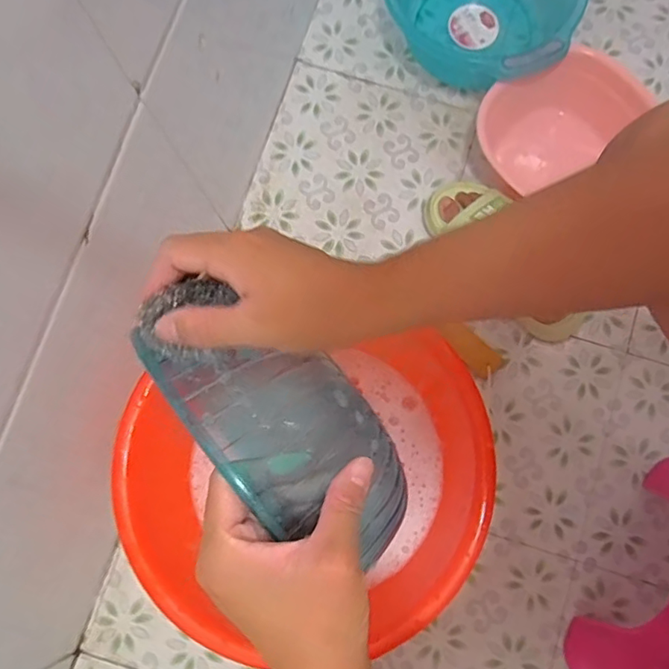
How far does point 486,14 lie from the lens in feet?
3.015

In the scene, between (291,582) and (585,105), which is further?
(585,105)

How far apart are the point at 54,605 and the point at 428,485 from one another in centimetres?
48.2

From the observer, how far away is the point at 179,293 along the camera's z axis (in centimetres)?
30.5

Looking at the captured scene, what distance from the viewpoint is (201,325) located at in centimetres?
28.1

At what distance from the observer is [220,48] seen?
2.947ft

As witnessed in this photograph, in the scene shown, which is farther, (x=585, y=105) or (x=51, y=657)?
(x=585, y=105)

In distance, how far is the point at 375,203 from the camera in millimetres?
847

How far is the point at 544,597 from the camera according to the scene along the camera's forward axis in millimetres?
674

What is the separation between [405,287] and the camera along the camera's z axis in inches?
10.53

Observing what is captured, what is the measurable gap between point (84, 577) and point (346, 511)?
60.7cm

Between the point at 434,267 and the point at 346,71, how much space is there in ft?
2.514

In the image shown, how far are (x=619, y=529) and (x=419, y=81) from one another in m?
0.751

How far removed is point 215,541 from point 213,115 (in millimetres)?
801

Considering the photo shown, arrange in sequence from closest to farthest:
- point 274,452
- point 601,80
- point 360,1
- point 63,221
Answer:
point 274,452 < point 63,221 < point 601,80 < point 360,1

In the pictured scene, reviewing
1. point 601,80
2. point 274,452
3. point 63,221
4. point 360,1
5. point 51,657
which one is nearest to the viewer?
point 274,452

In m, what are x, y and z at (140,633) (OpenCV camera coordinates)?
(-0.254, 0.401, 0.715)

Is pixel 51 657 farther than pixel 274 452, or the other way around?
pixel 51 657

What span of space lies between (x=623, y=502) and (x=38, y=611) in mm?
760

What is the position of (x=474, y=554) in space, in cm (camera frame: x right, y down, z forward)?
(13.3, 20.8, 48.0)

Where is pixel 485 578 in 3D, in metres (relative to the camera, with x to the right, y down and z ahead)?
(0.205, 0.330, 0.682)

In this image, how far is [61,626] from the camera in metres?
0.681

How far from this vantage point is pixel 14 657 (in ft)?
2.035
